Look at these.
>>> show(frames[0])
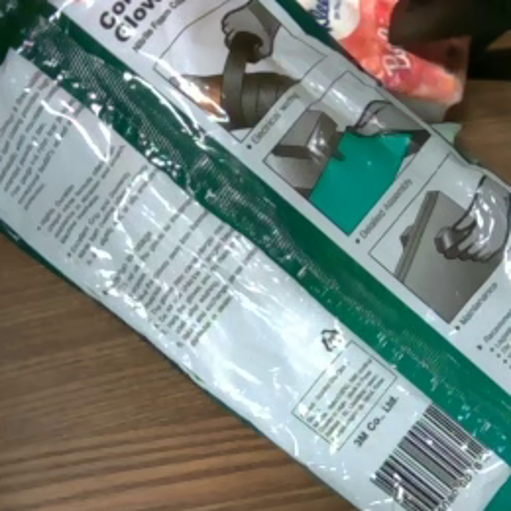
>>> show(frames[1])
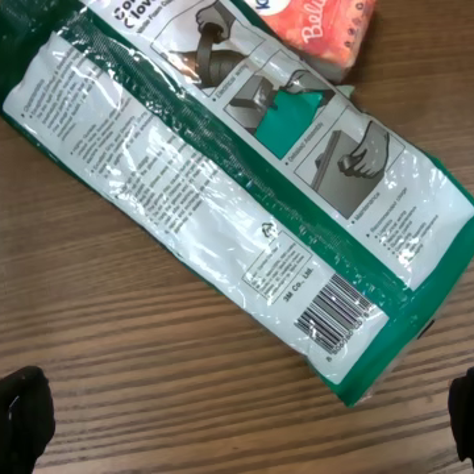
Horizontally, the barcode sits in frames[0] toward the right.
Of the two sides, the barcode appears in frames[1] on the right.
